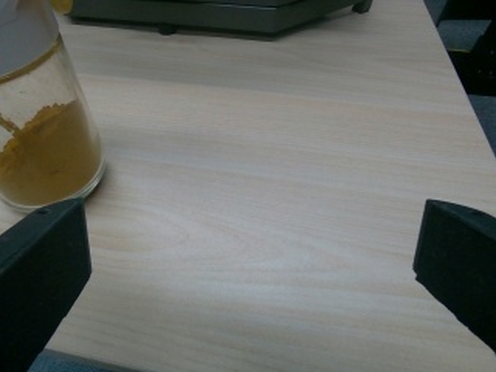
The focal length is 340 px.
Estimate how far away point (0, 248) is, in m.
0.064
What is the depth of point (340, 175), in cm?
17.4
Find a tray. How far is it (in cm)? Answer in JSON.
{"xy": [217, 16], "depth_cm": 26.5}
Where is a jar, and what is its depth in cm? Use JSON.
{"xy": [8, 117], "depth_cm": 11.6}
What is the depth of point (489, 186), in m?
0.168
